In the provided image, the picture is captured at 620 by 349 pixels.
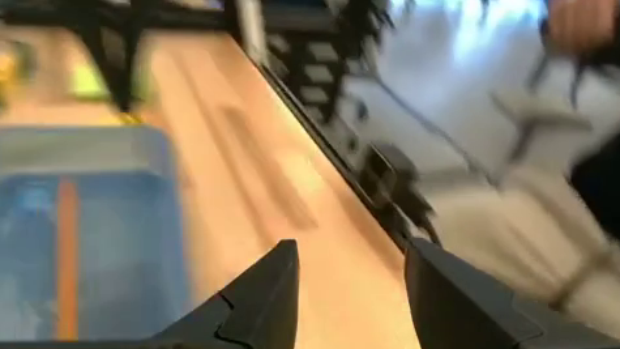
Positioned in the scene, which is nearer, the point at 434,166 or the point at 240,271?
the point at 240,271

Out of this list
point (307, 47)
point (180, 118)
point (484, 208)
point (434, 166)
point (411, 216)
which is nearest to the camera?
point (411, 216)

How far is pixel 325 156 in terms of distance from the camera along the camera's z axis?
456mm

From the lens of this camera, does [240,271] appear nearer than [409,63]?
Yes

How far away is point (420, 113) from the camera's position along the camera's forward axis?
9.151 ft

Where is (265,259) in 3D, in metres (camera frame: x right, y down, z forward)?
(-0.010, 0.019, 0.092)

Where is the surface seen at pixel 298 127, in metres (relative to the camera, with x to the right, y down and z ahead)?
(-0.013, -0.054, 0.494)

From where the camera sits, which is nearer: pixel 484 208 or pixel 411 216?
pixel 411 216

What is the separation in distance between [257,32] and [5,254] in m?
0.466

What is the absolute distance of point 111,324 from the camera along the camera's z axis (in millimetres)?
252

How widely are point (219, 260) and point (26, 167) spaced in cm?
17.7

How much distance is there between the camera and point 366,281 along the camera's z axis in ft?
1.057

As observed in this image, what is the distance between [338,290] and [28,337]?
0.196 meters

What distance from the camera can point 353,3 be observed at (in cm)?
77.9

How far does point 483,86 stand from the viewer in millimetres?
3459

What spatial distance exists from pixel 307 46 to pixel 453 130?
2.131m

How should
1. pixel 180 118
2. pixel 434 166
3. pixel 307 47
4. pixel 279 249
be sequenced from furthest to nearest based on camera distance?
1. pixel 434 166
2. pixel 307 47
3. pixel 180 118
4. pixel 279 249

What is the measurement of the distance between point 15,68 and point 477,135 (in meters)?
2.659

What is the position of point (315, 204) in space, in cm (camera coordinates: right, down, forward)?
(0.5, 2.7, 38.5)

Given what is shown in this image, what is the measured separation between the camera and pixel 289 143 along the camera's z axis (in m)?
0.461

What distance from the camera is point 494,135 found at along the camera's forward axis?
2758 mm

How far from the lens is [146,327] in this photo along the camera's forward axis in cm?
25.5

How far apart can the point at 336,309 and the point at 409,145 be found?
2.200 meters
